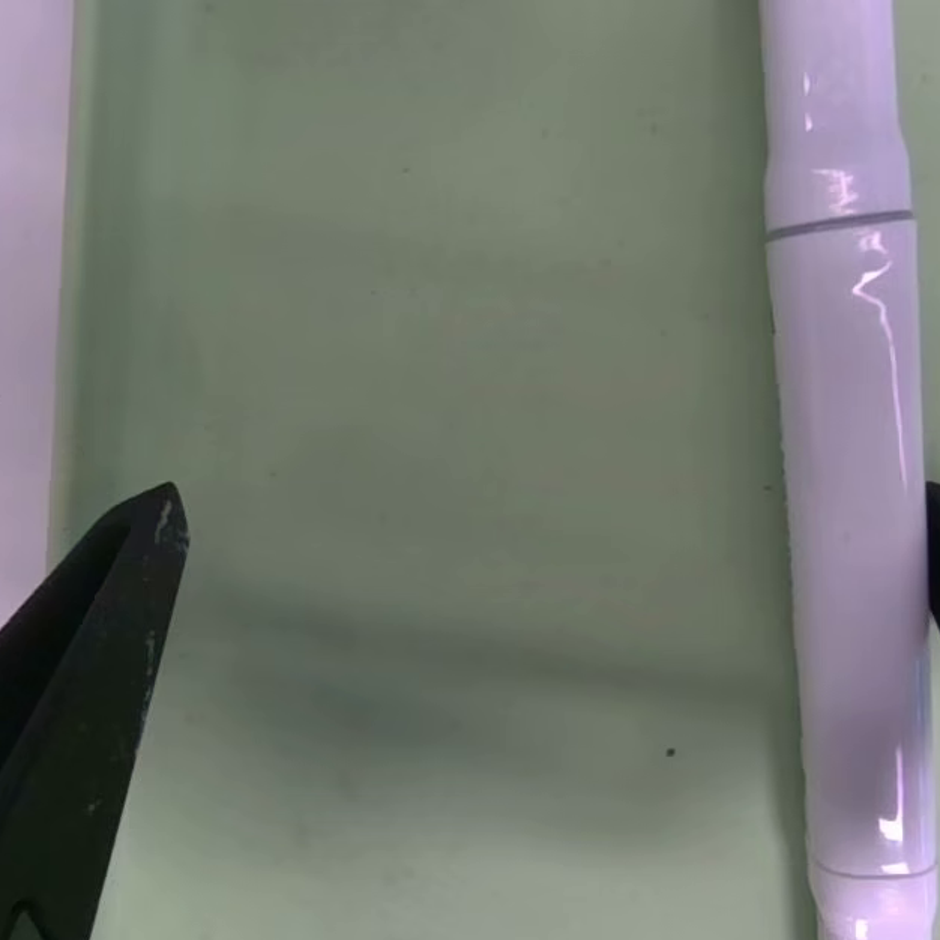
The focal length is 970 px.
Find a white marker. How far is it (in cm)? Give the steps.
Position in the image: (837, 152)
Opposite edges: (790, 531), (924, 525)
Size in pixels = √((924 − 790)² + (531 − 525)²) = 134 px
Actual size ≈ 1.4 cm
Depth = focal length × actual size / size in pixels = 970 × 1.4 / 134 = 10.1 cm
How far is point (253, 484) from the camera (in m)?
0.121
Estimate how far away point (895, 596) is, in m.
0.109
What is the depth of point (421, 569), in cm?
12.1
